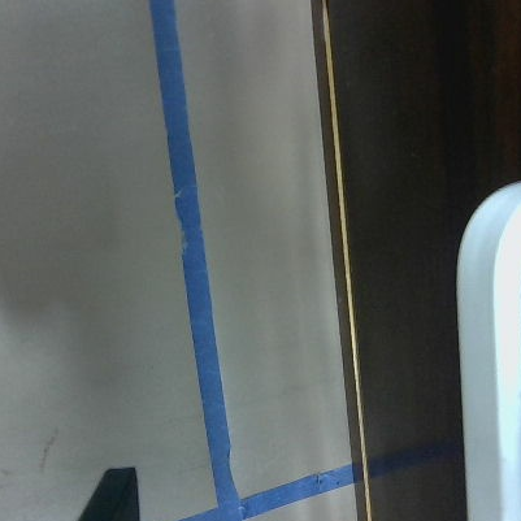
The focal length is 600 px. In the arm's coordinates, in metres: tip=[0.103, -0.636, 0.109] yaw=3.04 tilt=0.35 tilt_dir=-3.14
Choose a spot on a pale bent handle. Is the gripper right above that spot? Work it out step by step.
Pale bent handle: at (500, 378)
Spot straight below the gripper: (214, 376)
Offset right in the picture ≈ 0.023 m
Offset up in the picture ≈ 0.035 m
Picture right, in the arm's axes = (cos(yaw), sin(yaw)) = (cos(3.04), sin(3.04)) = (-0.995, 0.101)
Picture up, in the arm's axes = (-sin(yaw), cos(yaw)) = (-0.101, -0.995)
Move = offset right · picture right + offset up · picture up = 0.023 · (-0.995, 0.101) + 0.035 · (-0.101, -0.995) = (-0.026, -0.033) m
New position = tip + move = (0.103, -0.636) + (-0.026, -0.033) = (0.077, -0.669) m
Length of the move = √((-0.026)² + (-0.033)²) = 0.042 m
Lined up (within 0.02 m)? 0.042 ≥ 0.02, so no
